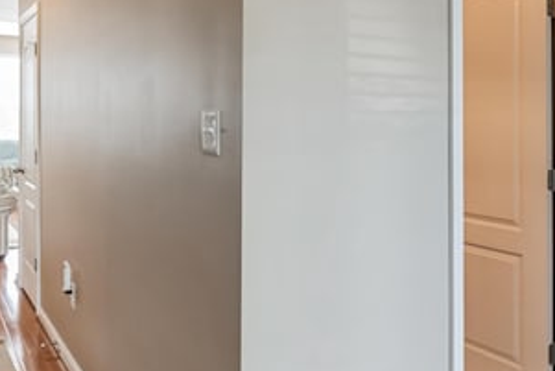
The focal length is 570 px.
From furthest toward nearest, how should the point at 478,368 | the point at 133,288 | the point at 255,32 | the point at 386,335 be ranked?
1. the point at 478,368
2. the point at 133,288
3. the point at 386,335
4. the point at 255,32

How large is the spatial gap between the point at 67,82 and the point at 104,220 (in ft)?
3.28

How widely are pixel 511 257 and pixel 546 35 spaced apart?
3.34 ft

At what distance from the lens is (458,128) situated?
6.21 feet

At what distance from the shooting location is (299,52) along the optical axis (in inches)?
60.9

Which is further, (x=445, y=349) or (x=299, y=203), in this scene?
(x=445, y=349)

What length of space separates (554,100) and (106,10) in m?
2.05

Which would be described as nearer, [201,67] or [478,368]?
[201,67]

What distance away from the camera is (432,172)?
1.86 meters

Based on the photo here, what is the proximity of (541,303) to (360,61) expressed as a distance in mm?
1536

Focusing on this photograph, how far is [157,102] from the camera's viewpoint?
210 centimetres

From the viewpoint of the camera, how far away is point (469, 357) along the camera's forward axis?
2.91 meters

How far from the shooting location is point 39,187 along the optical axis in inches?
160

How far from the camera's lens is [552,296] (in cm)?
251

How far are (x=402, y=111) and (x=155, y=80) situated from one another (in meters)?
0.91

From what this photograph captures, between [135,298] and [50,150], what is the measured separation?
171cm

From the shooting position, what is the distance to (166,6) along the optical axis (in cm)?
198

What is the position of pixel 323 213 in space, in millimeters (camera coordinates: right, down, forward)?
(135, 73, 1647)

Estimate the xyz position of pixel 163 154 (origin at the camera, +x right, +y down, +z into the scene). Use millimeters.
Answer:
(-393, -119, 2063)

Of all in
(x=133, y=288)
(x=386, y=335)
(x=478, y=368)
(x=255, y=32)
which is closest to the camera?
(x=255, y=32)

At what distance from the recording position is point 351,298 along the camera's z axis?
5.67 feet

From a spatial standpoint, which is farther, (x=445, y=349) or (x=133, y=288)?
(x=133, y=288)

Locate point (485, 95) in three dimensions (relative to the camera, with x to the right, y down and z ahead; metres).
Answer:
(1.00, -0.43, 2.64)
